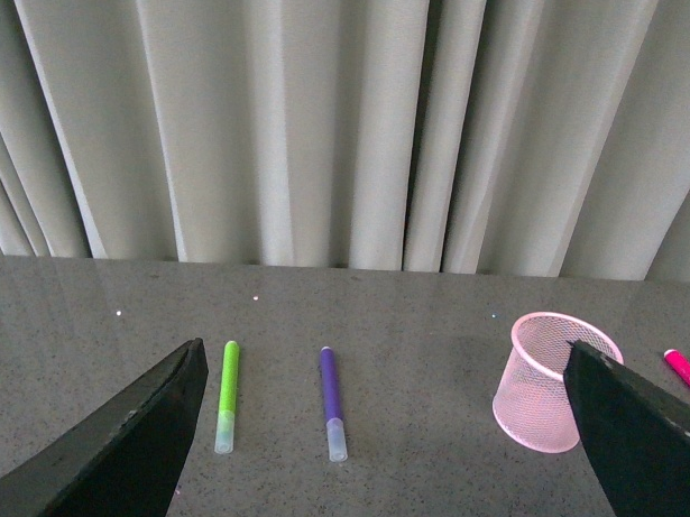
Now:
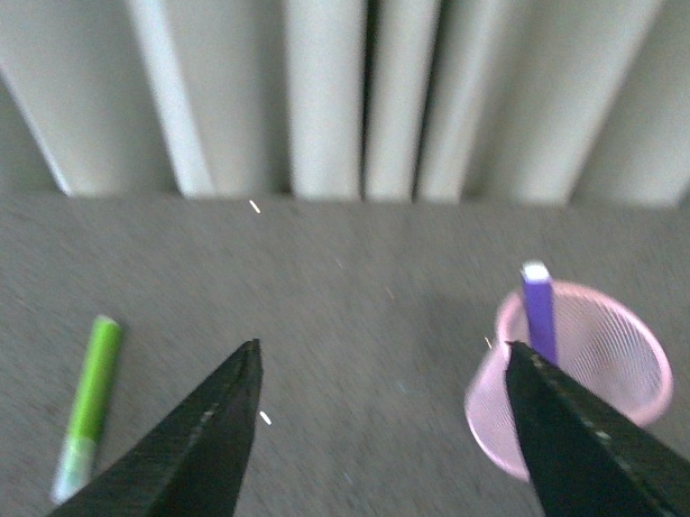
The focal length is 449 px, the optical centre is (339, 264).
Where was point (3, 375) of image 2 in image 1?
hidden
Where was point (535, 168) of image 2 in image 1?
[533, 248]
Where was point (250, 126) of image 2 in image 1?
[326, 213]
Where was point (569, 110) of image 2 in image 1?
[553, 206]
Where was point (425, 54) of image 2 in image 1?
[452, 168]
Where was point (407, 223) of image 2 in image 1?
[438, 287]
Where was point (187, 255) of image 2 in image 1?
[278, 303]
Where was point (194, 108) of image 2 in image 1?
[292, 200]
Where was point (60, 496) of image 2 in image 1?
[220, 447]
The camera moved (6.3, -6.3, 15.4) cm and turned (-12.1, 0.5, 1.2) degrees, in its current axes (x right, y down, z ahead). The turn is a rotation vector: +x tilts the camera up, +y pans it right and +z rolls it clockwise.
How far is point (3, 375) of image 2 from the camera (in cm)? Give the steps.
Same point in image 1: hidden, so can't triangulate
Depth by eye ≈ 33.4 cm
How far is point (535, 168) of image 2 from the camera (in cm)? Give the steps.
Same point in image 1: (533, 248)
Lens distortion: small
Without the rotation = (533, 248) rotated by (12.1, -0.5, -1.2) degrees = (533, 147)
Shift in y = 147 − 168 = -21 px
Pixels from centre = 147 − 264 = -117 px
Depth = (focal length × move down − pixels from centre × move ahead) / shift = (449 × (-6.3) − (-117) × 15.4) / (-21) = (-2828.7 − (-1801.8)) / (-21) = -1026.9 / (-21) = 48.9 cm
